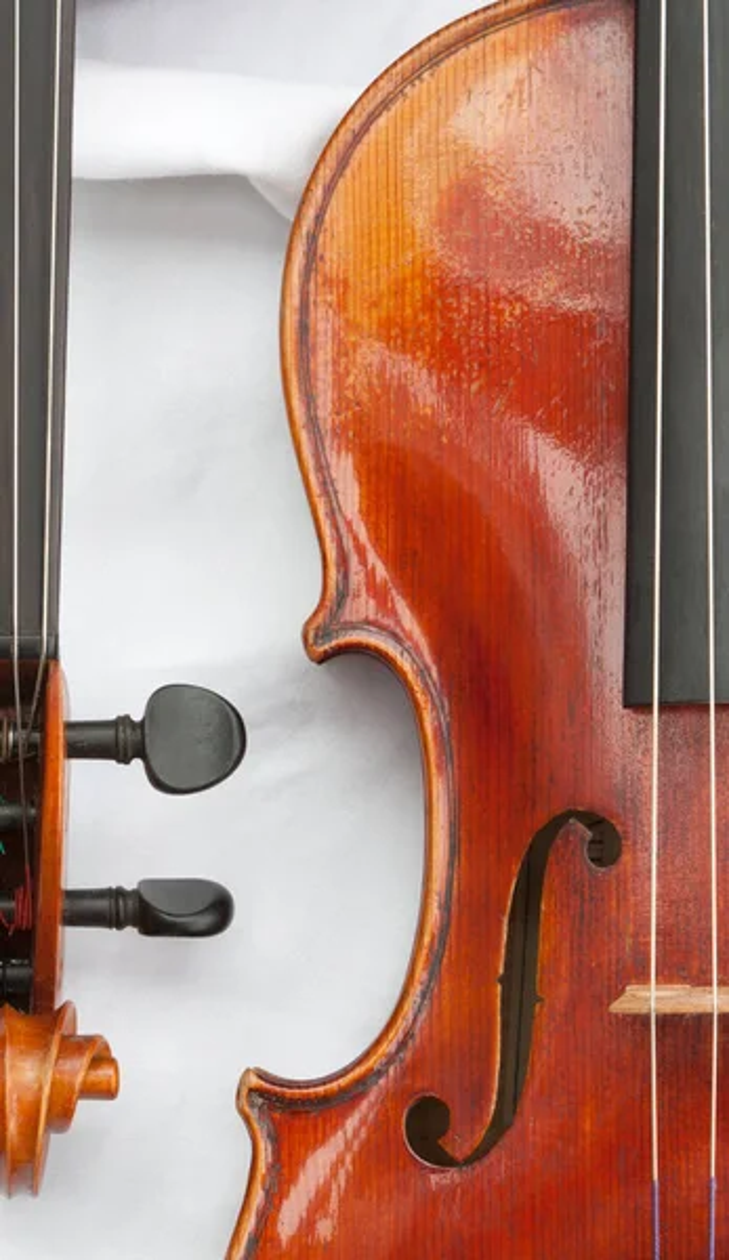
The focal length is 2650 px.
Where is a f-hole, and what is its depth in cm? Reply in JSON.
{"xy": [515, 992], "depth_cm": 53.6}
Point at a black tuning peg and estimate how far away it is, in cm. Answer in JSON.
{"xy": [171, 740], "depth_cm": 51.6}
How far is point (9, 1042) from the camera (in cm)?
49.2
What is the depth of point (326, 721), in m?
0.635
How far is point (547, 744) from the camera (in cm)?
54.4
